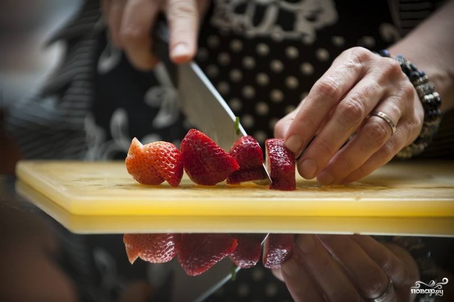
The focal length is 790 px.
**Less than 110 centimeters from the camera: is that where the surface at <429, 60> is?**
Yes.

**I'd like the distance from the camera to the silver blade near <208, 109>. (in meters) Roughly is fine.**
0.59 meters or so.

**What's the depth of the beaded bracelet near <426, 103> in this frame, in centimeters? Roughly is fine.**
Around 55 centimeters.

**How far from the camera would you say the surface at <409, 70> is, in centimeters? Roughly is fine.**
Estimated at 54 centimeters.

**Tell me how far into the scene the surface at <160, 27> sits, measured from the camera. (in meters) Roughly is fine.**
That's 0.69 meters.

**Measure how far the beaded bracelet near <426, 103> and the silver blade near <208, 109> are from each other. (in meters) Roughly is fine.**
It's about 0.16 meters.

